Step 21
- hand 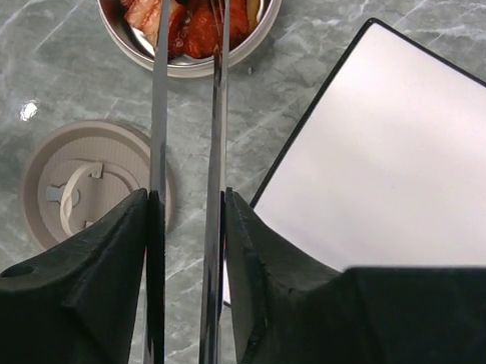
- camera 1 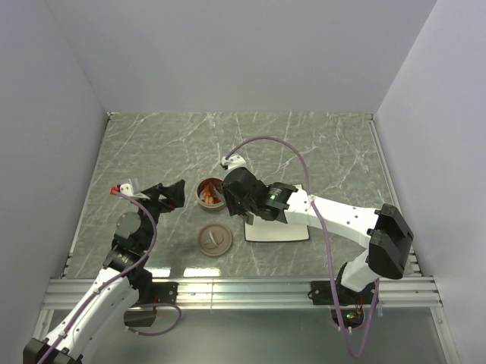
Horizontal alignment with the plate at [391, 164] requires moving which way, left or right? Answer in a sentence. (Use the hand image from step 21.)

Relative to the end effector, the plate at [391, 164] falls on the right.

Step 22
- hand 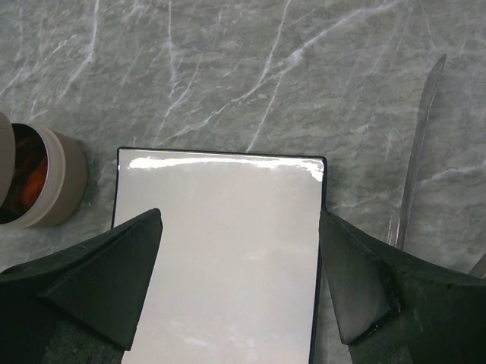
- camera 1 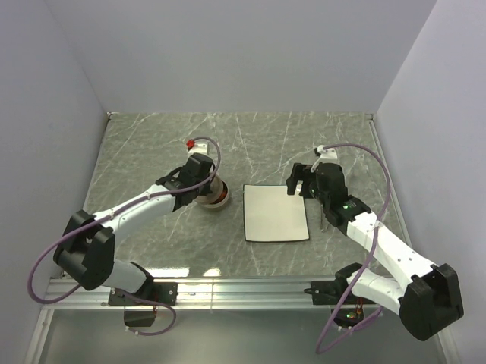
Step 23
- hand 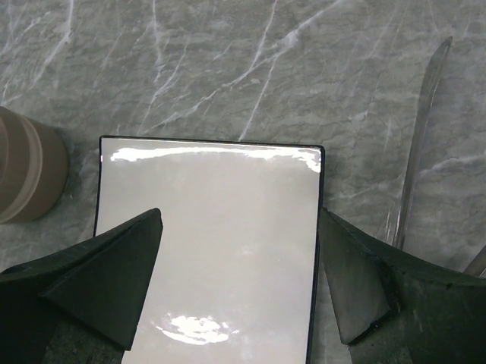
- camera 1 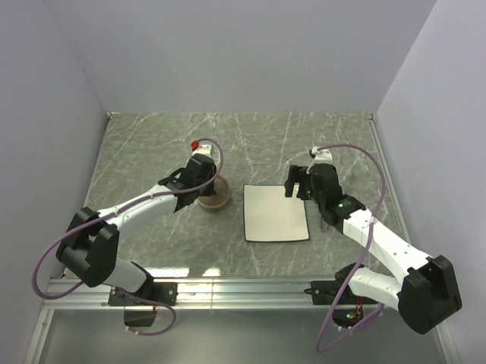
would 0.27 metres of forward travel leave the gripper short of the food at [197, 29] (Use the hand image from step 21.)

No.

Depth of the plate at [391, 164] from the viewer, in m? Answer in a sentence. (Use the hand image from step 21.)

Along the camera's viewing axis, the plate at [391, 164] is 0.262 metres out.

